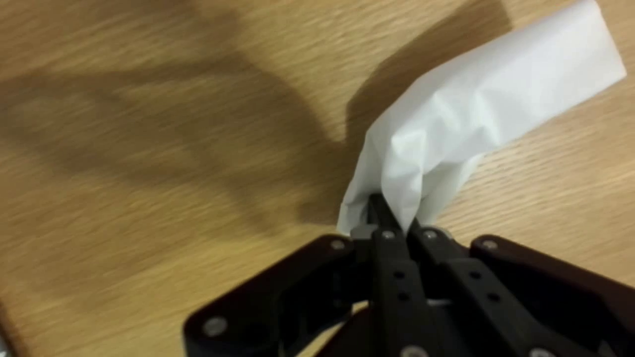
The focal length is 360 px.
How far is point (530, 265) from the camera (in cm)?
10.9
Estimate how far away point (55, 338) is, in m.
0.19
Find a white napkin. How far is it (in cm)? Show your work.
Pixel: (494, 92)
Edge pixels: (432, 69), (492, 150)
Span in the image = √((492 − 432)² + (150 − 69)²) = 101 px
Real span ≈ 3.7 cm
Distance from the camera = focal length × real span / span in the image = 360 × 3.7 / 101 = 13.2 cm
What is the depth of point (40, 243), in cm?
17.2
